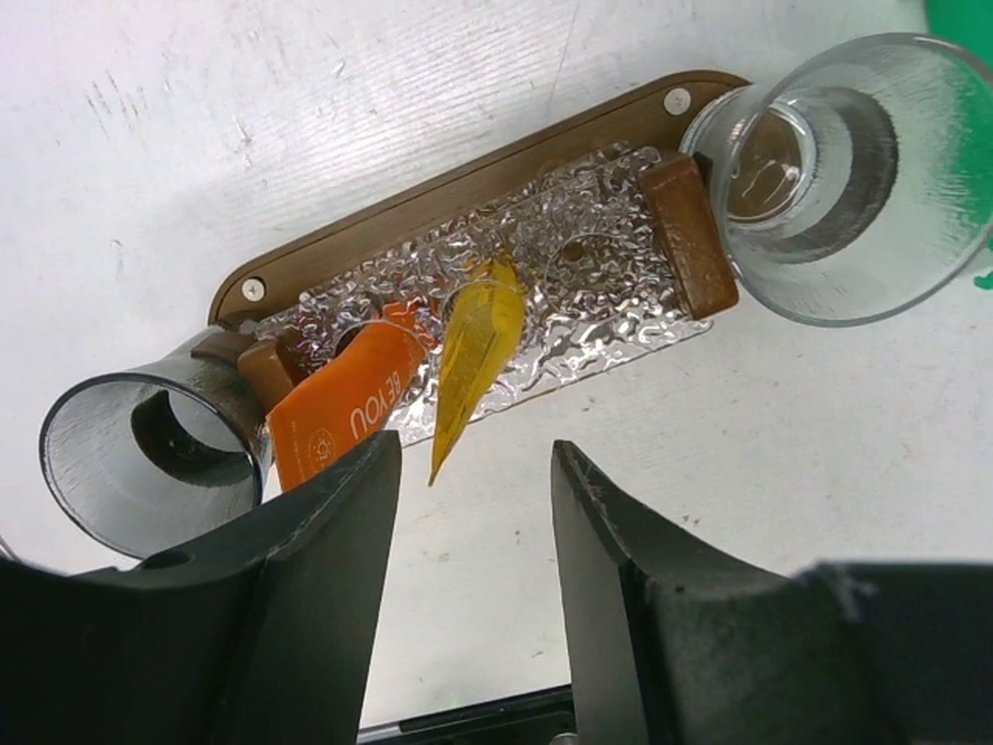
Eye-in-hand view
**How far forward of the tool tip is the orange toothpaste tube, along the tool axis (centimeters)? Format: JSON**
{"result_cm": 3.4}

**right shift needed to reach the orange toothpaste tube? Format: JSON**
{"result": false}

